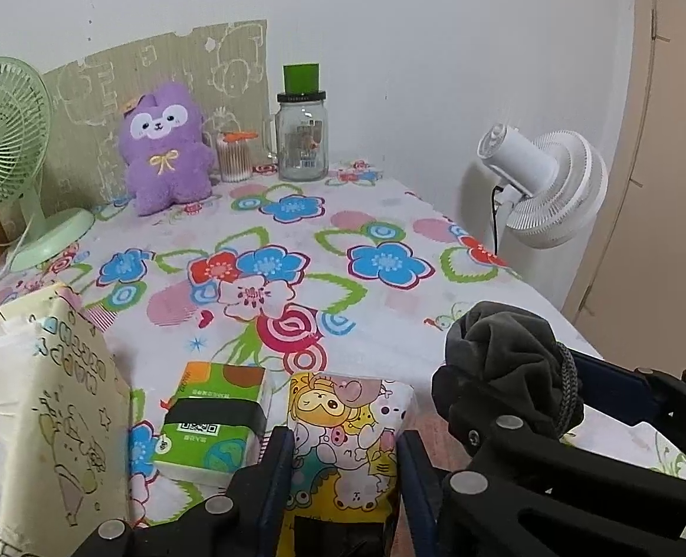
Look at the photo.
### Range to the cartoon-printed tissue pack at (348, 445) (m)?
0.113 meters

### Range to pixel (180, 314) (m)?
0.287 meters

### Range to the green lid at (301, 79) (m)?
0.475 meters

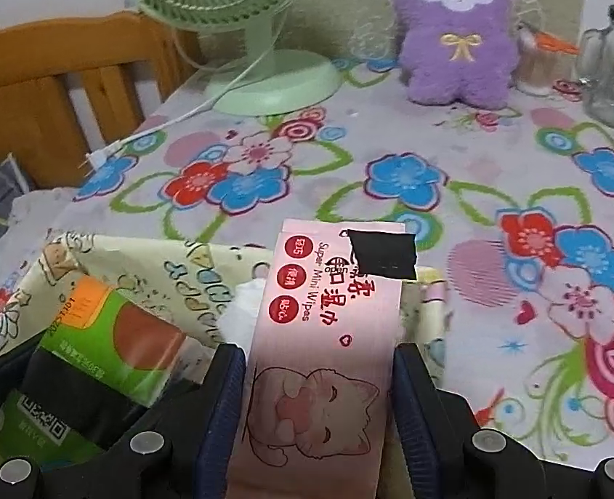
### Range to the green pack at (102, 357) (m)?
0.126 meters

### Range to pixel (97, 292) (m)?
0.142 meters

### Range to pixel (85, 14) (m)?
0.617 meters

